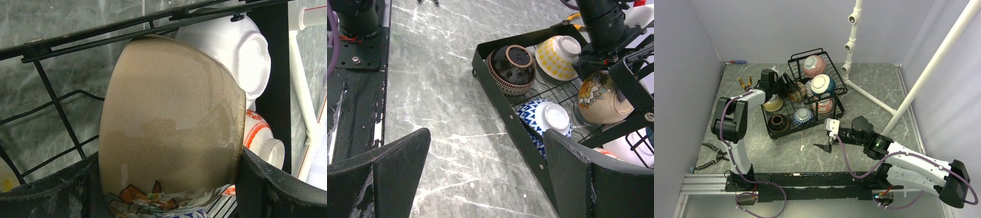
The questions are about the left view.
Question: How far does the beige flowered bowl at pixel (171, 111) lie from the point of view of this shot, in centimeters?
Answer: 10 centimeters

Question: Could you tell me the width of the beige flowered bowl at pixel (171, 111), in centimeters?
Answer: 7 centimeters

